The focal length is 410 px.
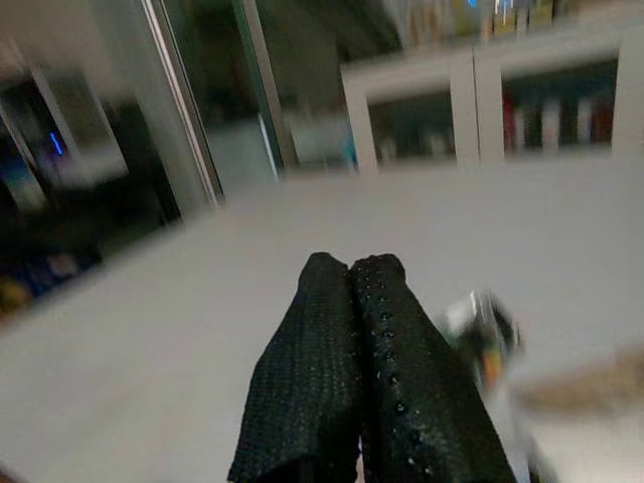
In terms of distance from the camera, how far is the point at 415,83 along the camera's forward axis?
1.002 metres

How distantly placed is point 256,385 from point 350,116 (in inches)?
43.42

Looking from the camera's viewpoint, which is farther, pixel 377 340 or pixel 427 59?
pixel 427 59

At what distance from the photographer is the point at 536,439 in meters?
0.191

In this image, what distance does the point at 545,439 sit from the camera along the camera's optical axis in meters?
0.189

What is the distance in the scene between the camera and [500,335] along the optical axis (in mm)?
266

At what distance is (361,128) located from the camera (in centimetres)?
111.0

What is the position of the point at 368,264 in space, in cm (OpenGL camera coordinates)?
(1.0, -0.6, -9.2)

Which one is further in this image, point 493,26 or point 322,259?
point 493,26

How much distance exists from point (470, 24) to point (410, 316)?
123.3 cm

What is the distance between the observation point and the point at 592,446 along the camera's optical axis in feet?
0.580

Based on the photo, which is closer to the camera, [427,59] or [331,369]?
[331,369]

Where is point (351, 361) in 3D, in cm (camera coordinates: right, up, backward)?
(0.4, -2.0, -6.4)

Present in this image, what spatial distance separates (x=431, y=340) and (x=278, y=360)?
0.99 inches

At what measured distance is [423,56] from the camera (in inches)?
38.26

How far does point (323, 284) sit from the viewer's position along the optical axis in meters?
0.082
